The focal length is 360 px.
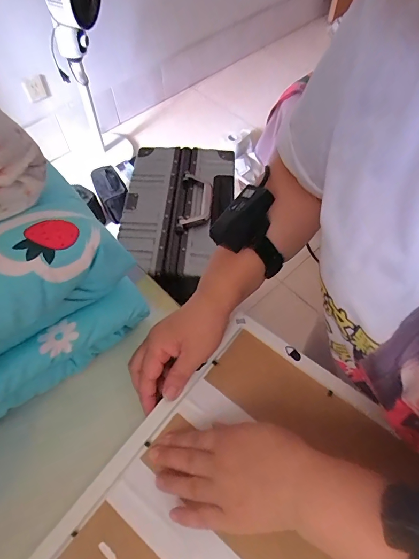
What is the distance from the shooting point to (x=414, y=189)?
0.22 m

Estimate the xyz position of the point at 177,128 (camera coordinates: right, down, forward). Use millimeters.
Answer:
(-168, -799, 1926)

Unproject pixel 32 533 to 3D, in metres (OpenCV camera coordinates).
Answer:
(-0.167, 0.240, 0.343)

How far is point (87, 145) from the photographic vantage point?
170.0cm

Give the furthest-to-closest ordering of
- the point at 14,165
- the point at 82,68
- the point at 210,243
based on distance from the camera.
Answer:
the point at 82,68 → the point at 210,243 → the point at 14,165

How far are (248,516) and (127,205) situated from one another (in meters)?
0.65

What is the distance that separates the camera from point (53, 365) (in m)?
0.36

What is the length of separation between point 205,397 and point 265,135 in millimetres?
1059

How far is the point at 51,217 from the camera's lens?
311 millimetres

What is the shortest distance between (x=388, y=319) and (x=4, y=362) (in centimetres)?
32.9

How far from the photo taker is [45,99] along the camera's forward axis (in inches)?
57.42

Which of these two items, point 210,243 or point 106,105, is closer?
point 210,243

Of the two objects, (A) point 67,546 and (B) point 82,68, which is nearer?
(A) point 67,546

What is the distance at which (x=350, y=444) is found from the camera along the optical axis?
0.36 meters

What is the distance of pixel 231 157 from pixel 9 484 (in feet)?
2.51

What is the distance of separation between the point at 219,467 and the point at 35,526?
192 millimetres

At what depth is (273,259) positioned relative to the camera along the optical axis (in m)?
0.40

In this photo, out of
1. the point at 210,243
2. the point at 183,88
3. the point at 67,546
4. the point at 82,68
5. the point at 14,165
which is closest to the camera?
the point at 14,165

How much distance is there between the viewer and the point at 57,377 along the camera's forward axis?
389 millimetres

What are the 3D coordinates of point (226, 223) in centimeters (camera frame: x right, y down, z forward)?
(1.7, -5.6, 35.9)

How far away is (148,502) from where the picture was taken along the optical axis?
0.34 m

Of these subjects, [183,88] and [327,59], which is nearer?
[327,59]

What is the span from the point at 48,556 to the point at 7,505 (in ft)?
0.23
